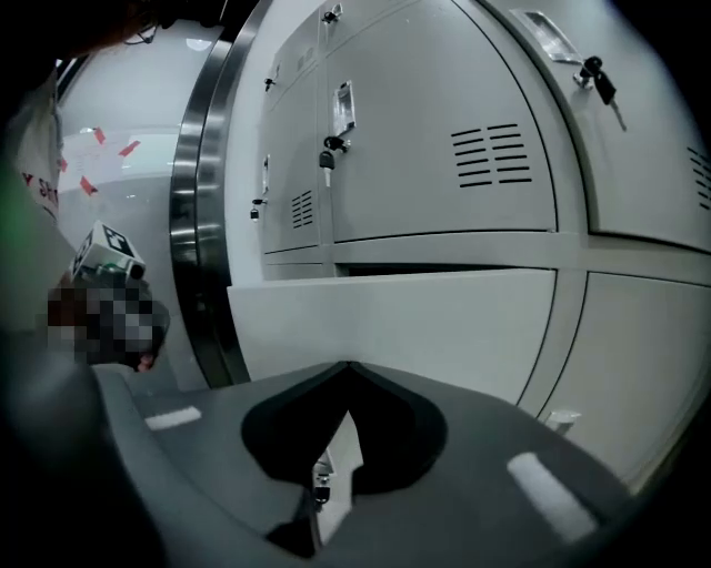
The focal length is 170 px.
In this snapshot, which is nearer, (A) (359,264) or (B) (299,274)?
(A) (359,264)

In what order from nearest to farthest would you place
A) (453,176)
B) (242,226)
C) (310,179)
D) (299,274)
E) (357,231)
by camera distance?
(453,176), (357,231), (310,179), (299,274), (242,226)

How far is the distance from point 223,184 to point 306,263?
36.9 centimetres

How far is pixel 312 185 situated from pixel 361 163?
4.25 inches

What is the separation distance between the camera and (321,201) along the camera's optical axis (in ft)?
0.841

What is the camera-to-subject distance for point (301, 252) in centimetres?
31.5

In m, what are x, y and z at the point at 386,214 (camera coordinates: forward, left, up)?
(0.188, -0.036, 0.078)

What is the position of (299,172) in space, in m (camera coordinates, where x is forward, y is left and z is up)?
(0.285, 0.109, 0.212)

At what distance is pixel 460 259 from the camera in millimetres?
144

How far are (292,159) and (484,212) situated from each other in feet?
1.176

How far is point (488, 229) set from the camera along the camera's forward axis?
4.86 inches

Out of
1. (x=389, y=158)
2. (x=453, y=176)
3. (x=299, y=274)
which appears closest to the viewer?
(x=453, y=176)

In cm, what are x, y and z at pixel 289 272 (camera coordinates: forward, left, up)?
(36.2, 14.8, 2.0)

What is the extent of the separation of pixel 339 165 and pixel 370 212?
0.097 metres

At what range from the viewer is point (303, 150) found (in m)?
0.268

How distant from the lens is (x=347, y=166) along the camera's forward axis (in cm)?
21.1

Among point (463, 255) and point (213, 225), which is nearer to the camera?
point (463, 255)

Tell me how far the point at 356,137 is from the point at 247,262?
44.3 centimetres

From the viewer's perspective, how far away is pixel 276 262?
399 millimetres

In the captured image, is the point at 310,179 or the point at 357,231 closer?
the point at 357,231

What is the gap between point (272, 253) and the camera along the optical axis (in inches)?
16.01

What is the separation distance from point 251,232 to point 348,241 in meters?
0.388

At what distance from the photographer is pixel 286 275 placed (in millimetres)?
375
